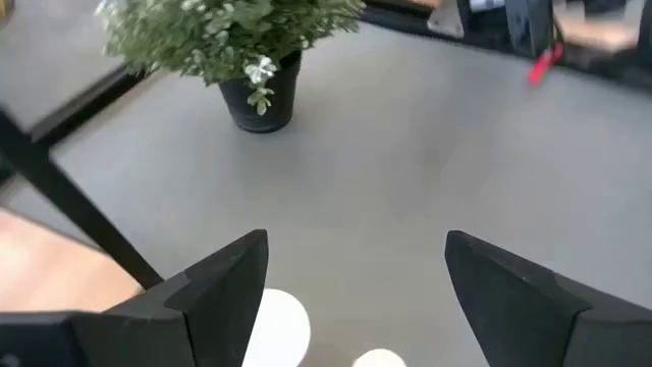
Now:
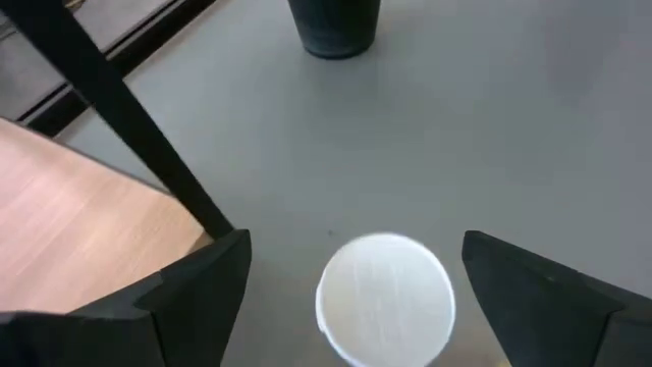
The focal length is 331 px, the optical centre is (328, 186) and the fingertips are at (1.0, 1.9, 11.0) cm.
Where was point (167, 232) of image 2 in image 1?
[104, 284]
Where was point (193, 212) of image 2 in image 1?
[124, 266]
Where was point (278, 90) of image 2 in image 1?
[209, 158]
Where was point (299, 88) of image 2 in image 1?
[227, 157]
